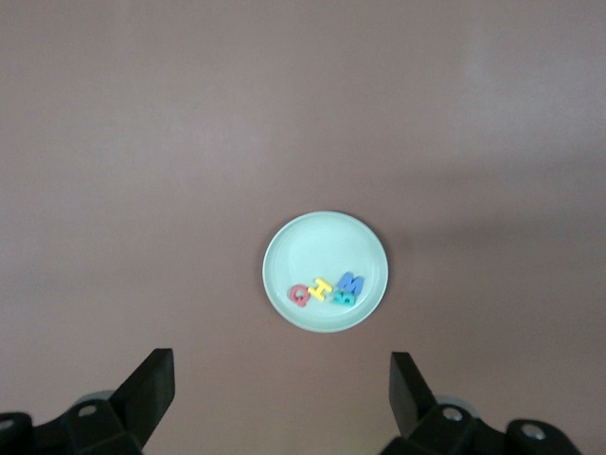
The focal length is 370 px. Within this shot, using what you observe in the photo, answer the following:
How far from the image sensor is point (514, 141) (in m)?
0.558

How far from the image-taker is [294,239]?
60.0 centimetres

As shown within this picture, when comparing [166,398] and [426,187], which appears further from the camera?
[426,187]

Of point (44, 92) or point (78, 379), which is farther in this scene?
point (78, 379)

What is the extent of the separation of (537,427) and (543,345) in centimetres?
64.4

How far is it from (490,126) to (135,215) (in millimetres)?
582

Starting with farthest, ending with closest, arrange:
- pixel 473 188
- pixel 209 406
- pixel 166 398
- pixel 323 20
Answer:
1. pixel 209 406
2. pixel 473 188
3. pixel 323 20
4. pixel 166 398

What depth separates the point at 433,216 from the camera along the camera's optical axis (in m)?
0.587

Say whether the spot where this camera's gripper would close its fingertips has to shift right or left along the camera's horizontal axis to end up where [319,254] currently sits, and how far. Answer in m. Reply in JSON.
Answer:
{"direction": "right", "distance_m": 0.033}

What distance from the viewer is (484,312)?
614 millimetres

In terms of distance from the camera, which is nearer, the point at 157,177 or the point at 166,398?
the point at 166,398

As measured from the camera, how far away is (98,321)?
2.137ft

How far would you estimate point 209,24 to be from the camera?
1.790 feet

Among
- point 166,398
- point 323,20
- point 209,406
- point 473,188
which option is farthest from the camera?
point 209,406

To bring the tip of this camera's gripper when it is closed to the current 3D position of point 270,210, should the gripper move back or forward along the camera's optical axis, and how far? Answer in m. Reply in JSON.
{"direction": "forward", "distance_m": 0.433}

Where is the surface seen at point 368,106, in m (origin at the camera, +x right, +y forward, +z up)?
(0.096, 0.559, 0.190)

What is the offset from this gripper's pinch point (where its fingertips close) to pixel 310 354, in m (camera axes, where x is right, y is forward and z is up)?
(0.018, 0.480, -0.153)

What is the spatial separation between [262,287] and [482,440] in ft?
1.770

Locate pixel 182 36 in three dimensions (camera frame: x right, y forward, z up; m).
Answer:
(-0.187, 0.551, 0.295)

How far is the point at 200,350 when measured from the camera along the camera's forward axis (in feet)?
2.142

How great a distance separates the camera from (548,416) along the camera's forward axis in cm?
64.6

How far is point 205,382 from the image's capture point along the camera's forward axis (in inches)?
26.18

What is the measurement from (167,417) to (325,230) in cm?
46.4

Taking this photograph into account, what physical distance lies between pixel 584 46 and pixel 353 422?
70.6 cm

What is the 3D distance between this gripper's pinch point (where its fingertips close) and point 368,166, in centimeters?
45.7

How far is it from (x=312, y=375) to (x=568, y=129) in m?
0.573

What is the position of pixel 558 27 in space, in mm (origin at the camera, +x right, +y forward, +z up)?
(363, 524, 294)
